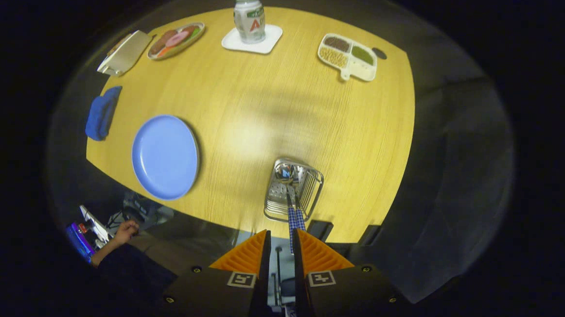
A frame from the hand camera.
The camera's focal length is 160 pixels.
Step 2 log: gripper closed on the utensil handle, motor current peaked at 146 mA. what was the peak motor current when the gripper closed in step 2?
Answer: 146 mA
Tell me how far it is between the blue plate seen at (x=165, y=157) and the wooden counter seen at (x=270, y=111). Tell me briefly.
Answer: ~0.269 meters
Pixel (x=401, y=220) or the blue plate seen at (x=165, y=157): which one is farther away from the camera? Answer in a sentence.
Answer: Pixel (x=401, y=220) is farther.
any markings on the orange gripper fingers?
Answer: Yes, each one has a black and white square marker near its base.
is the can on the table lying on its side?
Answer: No, the can is standing upright.
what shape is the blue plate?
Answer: It's round.
